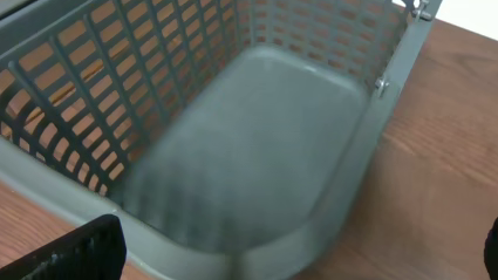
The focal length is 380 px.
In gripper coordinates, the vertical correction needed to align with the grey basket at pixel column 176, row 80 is 4.8 inches down.
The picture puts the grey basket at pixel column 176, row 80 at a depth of 19.7 inches.
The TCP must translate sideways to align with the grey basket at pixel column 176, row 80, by 6.6 inches to the left.
